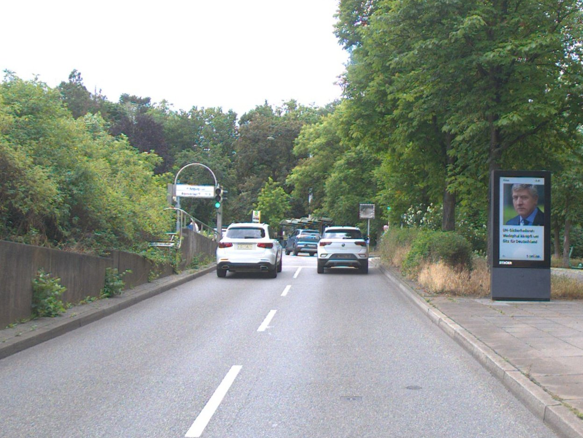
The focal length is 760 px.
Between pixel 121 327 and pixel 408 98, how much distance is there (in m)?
11.3

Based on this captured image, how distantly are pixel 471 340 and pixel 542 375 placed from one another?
7.99 ft

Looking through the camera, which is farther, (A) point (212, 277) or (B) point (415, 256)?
(A) point (212, 277)

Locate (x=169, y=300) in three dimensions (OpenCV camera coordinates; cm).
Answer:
(-265, 169, 1672)

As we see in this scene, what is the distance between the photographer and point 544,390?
6.66m

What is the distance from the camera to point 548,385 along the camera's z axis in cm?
688

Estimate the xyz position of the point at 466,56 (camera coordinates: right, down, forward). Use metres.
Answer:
(4.12, -3.65, 17.69)

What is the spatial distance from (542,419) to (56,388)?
4.60 meters

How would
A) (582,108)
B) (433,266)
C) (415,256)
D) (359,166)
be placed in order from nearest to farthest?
(582,108), (433,266), (415,256), (359,166)

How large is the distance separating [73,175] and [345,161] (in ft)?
137

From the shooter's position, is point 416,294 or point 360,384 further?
point 416,294

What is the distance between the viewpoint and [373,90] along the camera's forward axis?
2333 centimetres

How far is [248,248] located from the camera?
22601 mm

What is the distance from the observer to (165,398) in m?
7.10

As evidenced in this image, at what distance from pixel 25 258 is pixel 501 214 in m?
9.26

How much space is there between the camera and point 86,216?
15.6 metres

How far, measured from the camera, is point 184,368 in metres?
8.58

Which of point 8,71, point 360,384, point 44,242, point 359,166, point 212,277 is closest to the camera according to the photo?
point 360,384

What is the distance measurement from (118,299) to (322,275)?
10922mm

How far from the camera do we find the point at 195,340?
35.4ft

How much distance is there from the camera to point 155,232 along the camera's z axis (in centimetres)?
2235

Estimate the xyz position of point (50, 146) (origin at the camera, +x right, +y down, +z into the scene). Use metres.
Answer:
(-4.32, -1.24, 13.98)

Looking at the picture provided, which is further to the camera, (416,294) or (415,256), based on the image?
(415,256)
